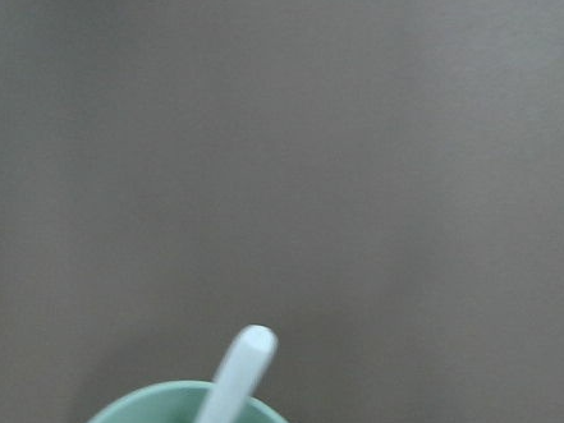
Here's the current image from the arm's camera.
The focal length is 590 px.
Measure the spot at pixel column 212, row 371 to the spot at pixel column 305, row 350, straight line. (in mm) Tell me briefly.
Straight line: 53 mm.
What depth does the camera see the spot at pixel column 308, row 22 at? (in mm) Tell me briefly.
Roughly 361 mm.
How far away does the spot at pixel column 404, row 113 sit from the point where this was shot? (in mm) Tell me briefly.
The depth is 338 mm.
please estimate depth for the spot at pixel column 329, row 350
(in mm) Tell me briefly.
Looks like 319 mm.
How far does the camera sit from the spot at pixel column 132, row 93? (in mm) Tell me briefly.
The depth is 373 mm.
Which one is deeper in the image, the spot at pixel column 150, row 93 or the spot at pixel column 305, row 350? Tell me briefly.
The spot at pixel column 150, row 93, by depth.
